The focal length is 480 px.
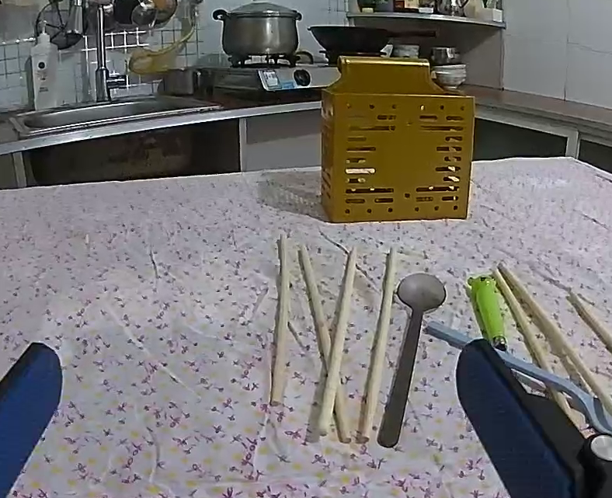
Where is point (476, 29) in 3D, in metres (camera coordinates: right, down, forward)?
(0.855, -1.043, 2.062)

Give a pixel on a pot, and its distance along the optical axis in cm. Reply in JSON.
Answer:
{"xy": [261, 29], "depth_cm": 135.3}

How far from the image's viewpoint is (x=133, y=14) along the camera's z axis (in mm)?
1307

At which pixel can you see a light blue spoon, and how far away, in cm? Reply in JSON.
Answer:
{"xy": [560, 387], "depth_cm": 23.7}

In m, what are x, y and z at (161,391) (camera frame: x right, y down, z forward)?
(-0.077, 0.079, 0.246)

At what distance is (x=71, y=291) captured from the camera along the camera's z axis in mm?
330

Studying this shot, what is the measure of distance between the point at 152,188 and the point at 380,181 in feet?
0.930

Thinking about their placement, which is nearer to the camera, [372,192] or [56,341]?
[56,341]

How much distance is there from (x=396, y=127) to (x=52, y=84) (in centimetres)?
127.9

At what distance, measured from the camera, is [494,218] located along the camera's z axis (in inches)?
19.63

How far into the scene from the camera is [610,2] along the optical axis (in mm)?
1522

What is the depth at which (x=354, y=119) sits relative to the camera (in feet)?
1.474

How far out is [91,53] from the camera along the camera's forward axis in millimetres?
1339

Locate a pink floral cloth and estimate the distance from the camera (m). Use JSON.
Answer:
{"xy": [102, 309], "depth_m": 0.312}

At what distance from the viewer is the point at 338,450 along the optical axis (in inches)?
8.39

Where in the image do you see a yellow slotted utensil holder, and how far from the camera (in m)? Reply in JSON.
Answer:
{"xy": [397, 142], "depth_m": 0.462}

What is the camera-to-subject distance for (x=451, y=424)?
0.746ft

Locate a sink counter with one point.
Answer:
(102, 115)

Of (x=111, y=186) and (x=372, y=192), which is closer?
(x=372, y=192)

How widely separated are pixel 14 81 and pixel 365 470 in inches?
60.89

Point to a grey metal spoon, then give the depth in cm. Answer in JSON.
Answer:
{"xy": [408, 356], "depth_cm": 28.0}

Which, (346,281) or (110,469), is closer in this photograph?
(110,469)

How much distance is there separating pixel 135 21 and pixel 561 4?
5.774ft
